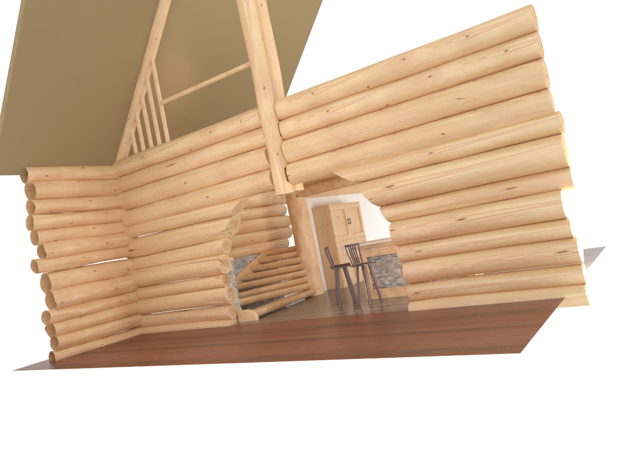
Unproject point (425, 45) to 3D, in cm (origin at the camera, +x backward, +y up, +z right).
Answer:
(-924, 323, 189)

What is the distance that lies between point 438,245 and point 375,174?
1.76 metres

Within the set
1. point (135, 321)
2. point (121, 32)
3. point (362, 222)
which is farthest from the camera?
point (362, 222)

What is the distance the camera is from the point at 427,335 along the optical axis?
7.55 metres

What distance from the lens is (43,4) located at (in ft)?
35.0

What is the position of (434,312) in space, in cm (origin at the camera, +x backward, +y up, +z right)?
(-916, -129, 202)

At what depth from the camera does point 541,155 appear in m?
8.30

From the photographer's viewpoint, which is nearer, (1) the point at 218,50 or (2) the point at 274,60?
(2) the point at 274,60

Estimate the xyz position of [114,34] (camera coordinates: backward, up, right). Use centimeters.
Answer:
(-1217, 449, -447)

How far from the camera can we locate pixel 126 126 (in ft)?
44.9

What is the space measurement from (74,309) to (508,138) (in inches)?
395

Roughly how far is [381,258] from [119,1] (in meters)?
7.99

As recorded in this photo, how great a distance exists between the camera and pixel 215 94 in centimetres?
1560

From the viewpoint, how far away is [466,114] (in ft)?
29.4

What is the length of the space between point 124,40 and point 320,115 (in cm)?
530

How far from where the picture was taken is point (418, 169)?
9527mm

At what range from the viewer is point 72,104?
40.3ft

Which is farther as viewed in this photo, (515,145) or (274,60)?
(274,60)

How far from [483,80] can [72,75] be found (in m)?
8.66

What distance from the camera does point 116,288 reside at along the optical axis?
13.5 m

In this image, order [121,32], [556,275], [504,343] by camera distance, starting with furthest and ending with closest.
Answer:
[121,32] > [556,275] > [504,343]

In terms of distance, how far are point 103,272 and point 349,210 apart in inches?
282

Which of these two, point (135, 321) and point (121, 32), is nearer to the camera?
point (121, 32)
